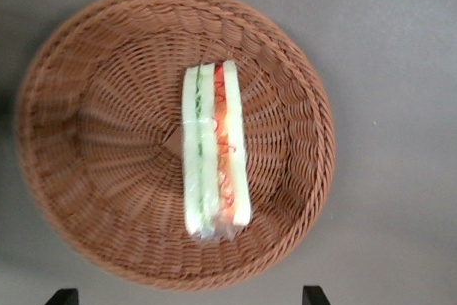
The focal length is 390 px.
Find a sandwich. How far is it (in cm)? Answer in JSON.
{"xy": [216, 147], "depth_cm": 30.9}
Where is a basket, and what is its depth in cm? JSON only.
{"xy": [73, 145], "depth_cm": 39.0}
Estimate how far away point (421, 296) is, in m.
0.455
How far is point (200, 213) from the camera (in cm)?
29.2
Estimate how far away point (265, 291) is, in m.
0.458
